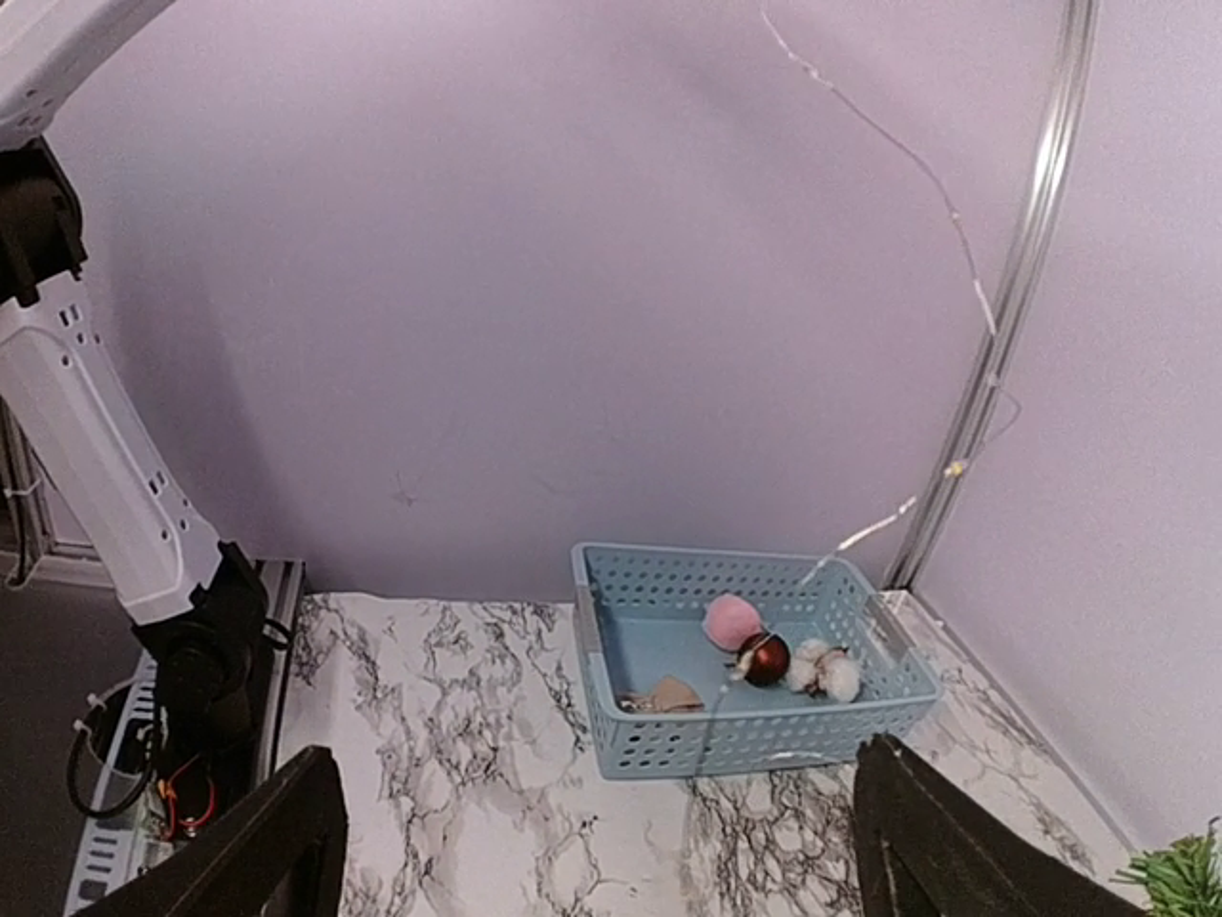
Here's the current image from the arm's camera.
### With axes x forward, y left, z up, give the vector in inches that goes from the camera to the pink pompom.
(23.1, -5.0, -6.0)

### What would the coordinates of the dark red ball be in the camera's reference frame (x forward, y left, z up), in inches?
(21.8, -6.1, -7.0)

